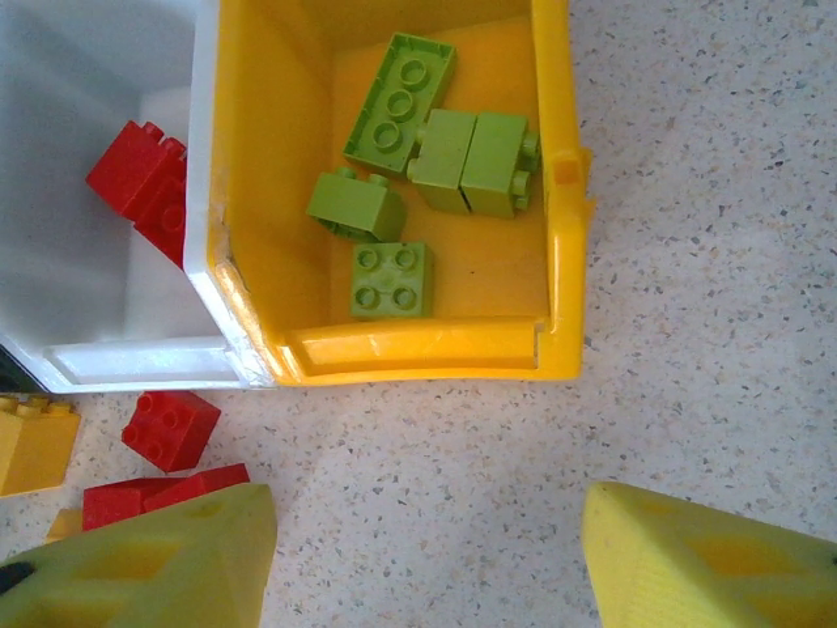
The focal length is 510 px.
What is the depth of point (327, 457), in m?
0.23
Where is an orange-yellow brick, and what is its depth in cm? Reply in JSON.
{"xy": [39, 428], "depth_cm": 25.3}
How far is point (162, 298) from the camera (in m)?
0.27
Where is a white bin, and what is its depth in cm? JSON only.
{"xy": [100, 314], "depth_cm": 25.1}
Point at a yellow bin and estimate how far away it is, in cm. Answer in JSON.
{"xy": [294, 64], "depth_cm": 21.7}
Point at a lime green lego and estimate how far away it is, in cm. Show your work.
Location: (411, 84)
Edges: (374, 167), (429, 40)
Size in pixels = sqrt((429 - 374)^2 + (167 - 40)^2) = 138 px
Real size ≈ 6.3 cm
Distance from the camera = focal length * real size / size in pixels = 510 * 6.3 / 138 = 23.3 cm
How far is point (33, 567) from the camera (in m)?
0.06
